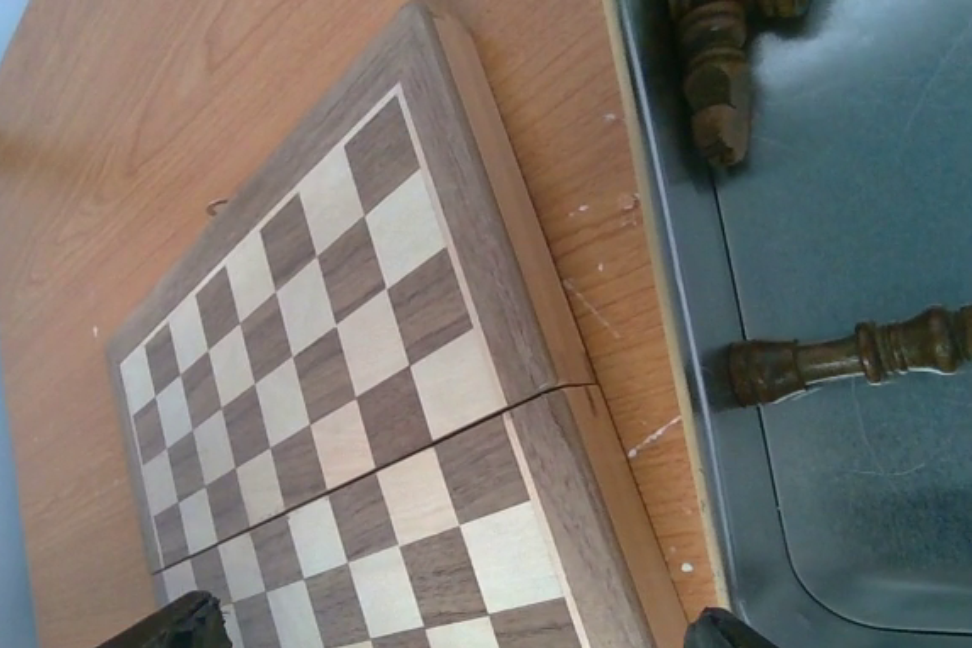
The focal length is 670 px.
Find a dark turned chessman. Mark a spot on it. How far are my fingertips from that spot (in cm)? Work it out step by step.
Where the fingertips would meet: at (462, 630), depth ≈ 9.6 cm
Dark turned chessman: at (937, 340), depth ≈ 13.7 cm
Forward = object depth - fingertip depth = 13.7 - 9.6 = 4.1 cm
Right of the fingertips ≈ 10.0 cm
Down from the fingertips ≈ -4.6 cm
Distance = √(forward² + right² + down²) = √(4.1² + 10.0² + (-4.6)²) = 11.7 cm
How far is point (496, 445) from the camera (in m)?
0.208
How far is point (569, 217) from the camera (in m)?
0.216
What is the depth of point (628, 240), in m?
0.203
